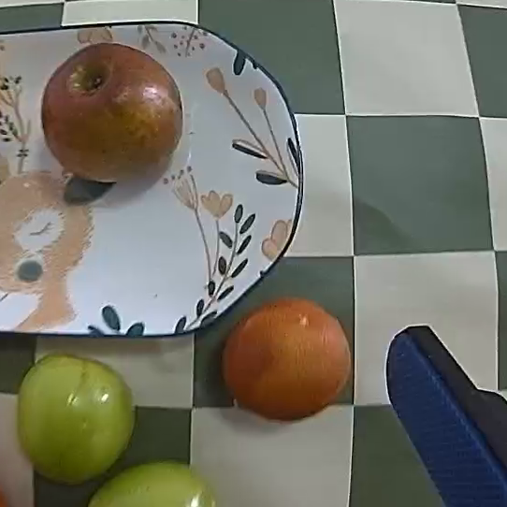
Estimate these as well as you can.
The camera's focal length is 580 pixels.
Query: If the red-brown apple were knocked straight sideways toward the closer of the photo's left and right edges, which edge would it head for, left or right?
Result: left
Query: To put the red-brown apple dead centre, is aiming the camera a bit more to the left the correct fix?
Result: yes
